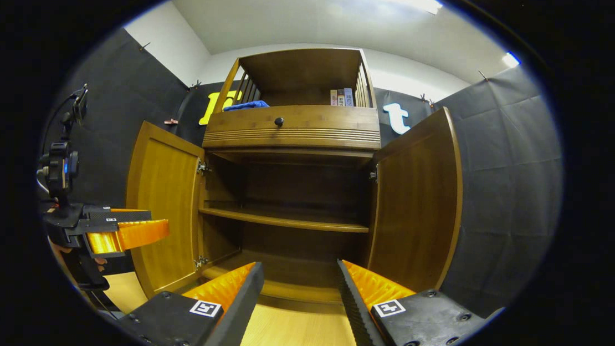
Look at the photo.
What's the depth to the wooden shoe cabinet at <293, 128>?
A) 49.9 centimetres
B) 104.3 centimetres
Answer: A) 49.9 centimetres
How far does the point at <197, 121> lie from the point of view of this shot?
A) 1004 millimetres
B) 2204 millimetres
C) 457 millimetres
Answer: A) 1004 millimetres
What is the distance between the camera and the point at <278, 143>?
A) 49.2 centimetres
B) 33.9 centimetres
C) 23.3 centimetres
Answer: A) 49.2 centimetres
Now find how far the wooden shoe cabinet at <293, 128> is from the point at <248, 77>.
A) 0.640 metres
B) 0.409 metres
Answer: A) 0.640 metres
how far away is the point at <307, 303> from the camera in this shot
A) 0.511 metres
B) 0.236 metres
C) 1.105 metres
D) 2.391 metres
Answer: A) 0.511 metres
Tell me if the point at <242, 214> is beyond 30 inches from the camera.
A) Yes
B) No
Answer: B) No
